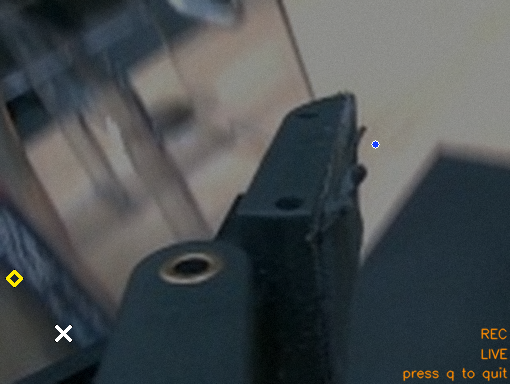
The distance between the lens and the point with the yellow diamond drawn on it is 26.8 centimetres.
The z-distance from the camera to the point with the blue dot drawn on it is 41.5 centimetres.
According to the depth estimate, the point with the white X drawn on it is 28.7 centimetres from the camera.
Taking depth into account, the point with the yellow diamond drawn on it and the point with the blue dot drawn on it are 21.8 centimetres apart.
